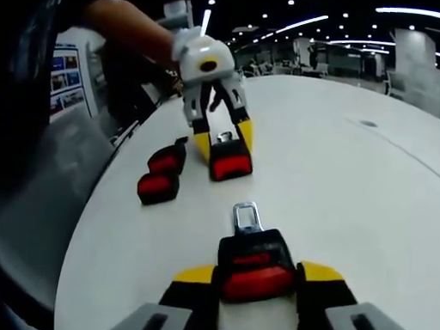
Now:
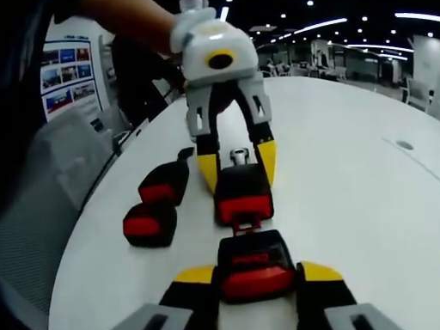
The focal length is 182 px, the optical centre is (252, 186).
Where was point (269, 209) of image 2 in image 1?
[249, 166]
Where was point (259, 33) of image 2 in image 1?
[242, 34]
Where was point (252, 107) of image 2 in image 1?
[232, 97]
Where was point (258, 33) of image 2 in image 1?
[240, 33]
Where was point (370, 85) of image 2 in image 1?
[354, 80]
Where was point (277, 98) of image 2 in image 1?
[258, 95]
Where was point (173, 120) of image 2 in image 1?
[165, 119]
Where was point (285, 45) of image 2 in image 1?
[268, 45]
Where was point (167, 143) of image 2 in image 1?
[163, 137]
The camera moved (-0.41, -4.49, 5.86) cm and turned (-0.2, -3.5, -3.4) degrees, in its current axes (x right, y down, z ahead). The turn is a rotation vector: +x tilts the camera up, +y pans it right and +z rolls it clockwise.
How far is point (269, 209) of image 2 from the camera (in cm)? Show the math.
Match in image 1: (249, 166)
Lens distortion: small
Without the rotation = (249, 166) rotated by (0.2, 3.5, 3.4) degrees = (261, 166)
Parallax in y = 166 - 209 = -43 px
Pixels from centre = 166 - 186 = -20 px
Depth = (focal length × move down - pixels from centre × move ahead) / parallax = (182 × (-4.49) - (-20) × 5.86) / (-43) = (-817.18 - (-117.2)) / (-43) = -699.98 / (-43) = 16.3 cm
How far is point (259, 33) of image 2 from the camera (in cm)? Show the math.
Match in image 1: (242, 34)
Lens distortion: too large to triangulate
Estimated depth ≈ 485.1 cm
